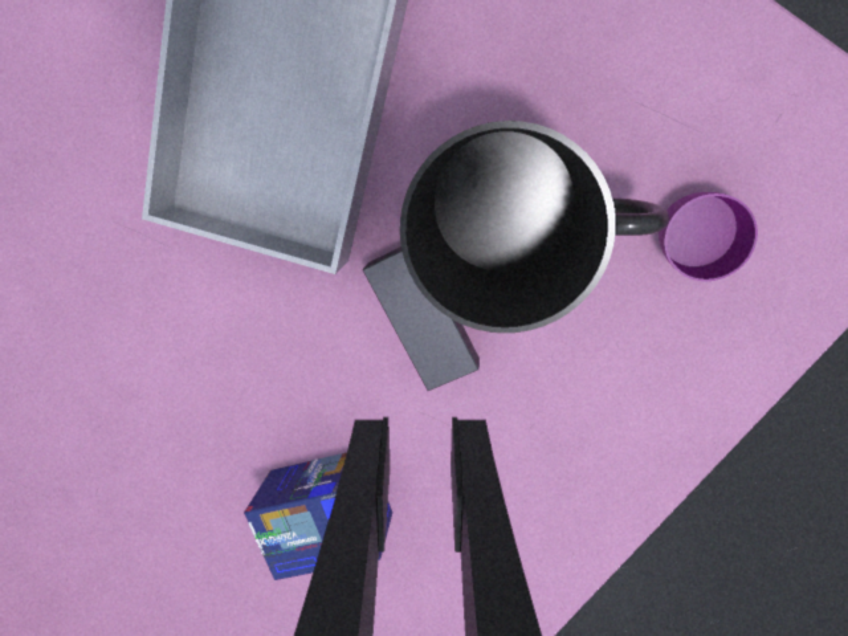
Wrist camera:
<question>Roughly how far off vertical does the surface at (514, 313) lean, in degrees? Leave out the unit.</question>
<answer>1</answer>
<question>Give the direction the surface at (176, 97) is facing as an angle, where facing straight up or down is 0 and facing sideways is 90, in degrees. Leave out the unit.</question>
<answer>90</answer>
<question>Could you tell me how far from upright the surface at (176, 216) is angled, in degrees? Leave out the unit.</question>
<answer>2</answer>
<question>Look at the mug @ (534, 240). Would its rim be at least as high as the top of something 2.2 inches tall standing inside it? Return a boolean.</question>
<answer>true</answer>
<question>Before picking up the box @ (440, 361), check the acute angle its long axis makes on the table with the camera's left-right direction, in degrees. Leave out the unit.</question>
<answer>63</answer>
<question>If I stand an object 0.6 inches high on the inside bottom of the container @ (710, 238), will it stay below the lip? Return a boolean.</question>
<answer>true</answer>
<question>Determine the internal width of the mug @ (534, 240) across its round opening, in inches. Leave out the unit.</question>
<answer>3.5</answer>
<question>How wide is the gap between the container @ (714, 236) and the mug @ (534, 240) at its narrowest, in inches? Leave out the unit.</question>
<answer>0.7</answer>
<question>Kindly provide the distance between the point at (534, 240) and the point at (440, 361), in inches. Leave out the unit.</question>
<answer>3.7</answer>
